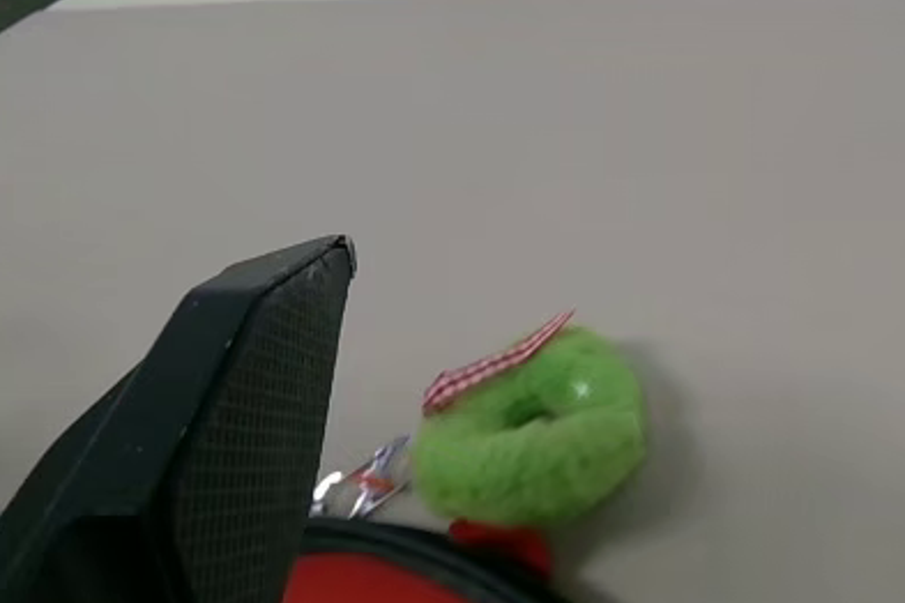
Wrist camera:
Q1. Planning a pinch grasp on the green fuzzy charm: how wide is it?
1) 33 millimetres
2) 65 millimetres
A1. 2

